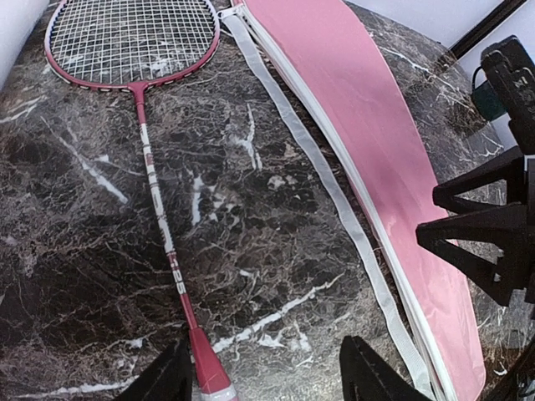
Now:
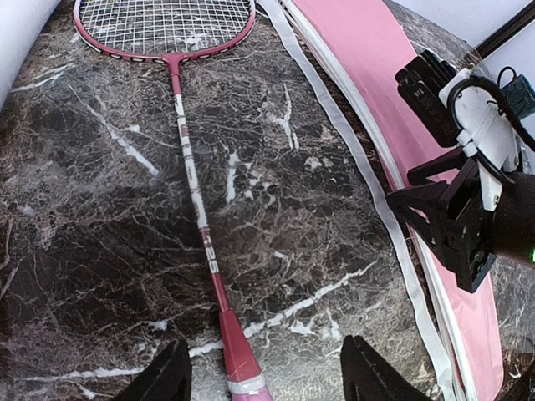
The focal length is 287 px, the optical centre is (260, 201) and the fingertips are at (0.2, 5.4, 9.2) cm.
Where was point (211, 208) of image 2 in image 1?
[178, 232]
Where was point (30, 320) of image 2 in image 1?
[19, 342]
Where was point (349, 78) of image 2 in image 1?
[313, 92]
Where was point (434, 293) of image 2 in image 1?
[405, 300]
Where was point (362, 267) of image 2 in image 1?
[329, 280]
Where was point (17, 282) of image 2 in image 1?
[4, 308]
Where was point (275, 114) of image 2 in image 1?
[238, 136]
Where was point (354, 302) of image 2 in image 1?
[321, 314]
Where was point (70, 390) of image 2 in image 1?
out of view
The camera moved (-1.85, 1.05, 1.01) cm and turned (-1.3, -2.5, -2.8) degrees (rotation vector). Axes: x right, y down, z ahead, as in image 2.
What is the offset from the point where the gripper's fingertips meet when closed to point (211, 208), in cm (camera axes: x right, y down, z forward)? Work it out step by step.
Same point in image 1: (178, 232)
Lens distortion: too large to triangulate
Estimated depth ≈ 19.6 cm
Right of the camera = (x − centre x) × depth / focal length = (211 − 260) × 19.6 / 287 = -3.3 cm
Down from the camera = (y − centre y) × depth / focal length = (208 − 201) × 19.6 / 287 = 0.5 cm
Offset = (right, down, depth) − fingertips = (-3.3, 0.5, 19.6) − (0.2, 5.4, 9.2) = (-3.5, -4.9, 10.4) cm
Between the fingers? no
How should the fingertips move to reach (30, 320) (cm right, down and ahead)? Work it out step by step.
Same point in image 1: (19, 342)
Lens distortion: too large to triangulate
Estimated depth ≈ 13.3 cm
Right of the camera ≈ -14.9 cm
Down from the camera ≈ 7.7 cm
Offset = (right, down, depth) − fingertips = (-14.9, 7.7, 13.3) − (0.2, 5.4, 9.2) = (-15.1, 2.3, 4.1) cm
Between the fingers? no
